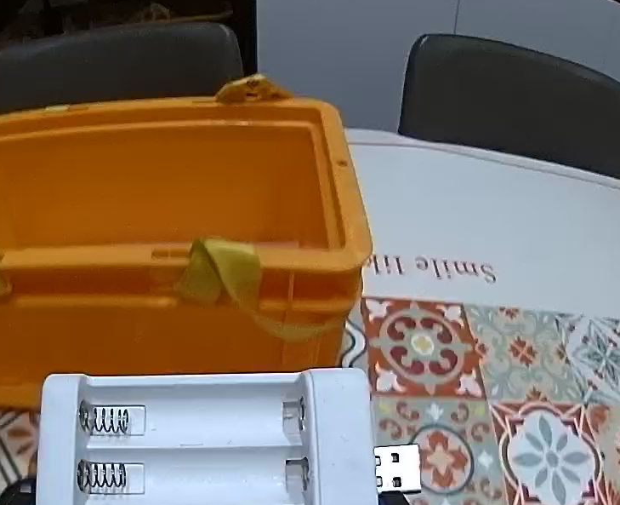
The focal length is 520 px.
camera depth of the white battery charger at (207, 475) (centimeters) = 10.3
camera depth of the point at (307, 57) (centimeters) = 98.5
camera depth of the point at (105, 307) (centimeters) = 25.6
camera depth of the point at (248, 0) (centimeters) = 94.0
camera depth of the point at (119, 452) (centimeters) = 10.2
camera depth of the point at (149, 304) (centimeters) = 25.7
